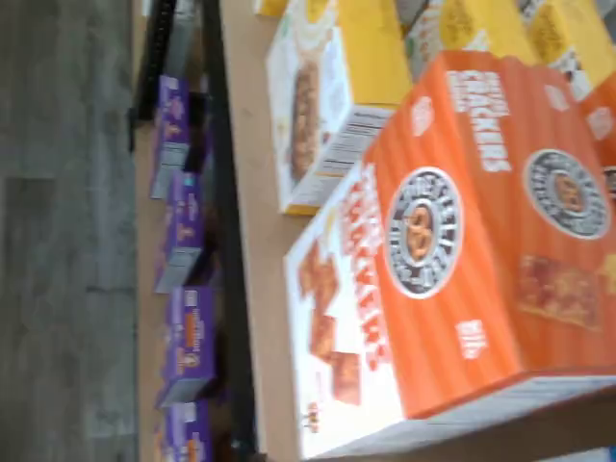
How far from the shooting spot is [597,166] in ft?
0.819

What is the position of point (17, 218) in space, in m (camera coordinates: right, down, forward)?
(-0.569, -0.043, 1.115)

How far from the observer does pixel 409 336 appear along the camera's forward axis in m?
0.250

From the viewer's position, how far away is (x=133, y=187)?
4.045 ft

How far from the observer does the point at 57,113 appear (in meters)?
1.251

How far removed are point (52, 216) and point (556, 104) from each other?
1078 mm

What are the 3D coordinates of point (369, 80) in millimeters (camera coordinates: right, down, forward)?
(31, -94, 340)

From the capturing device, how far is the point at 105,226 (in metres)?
1.170

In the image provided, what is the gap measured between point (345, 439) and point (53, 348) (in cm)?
87.0

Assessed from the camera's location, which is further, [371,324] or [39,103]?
[39,103]

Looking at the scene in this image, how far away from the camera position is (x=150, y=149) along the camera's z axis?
121.9 centimetres

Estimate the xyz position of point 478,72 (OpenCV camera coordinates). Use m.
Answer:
(0.069, -0.072, 0.249)

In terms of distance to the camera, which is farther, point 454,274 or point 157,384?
point 157,384

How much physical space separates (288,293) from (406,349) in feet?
0.546

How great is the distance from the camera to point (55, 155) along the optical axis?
120.4 centimetres

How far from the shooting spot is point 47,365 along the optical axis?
1.013 meters

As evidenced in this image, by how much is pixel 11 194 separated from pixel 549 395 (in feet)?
3.743

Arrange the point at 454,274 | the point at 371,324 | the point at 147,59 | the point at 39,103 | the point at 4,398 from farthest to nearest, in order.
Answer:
the point at 39,103
the point at 147,59
the point at 4,398
the point at 371,324
the point at 454,274

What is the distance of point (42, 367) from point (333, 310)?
0.855 meters

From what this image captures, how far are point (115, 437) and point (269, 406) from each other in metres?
0.738

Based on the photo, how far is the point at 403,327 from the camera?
0.254 metres

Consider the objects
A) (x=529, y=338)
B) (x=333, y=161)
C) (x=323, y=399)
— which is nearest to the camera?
(x=529, y=338)

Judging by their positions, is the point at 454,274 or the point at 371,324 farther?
the point at 371,324
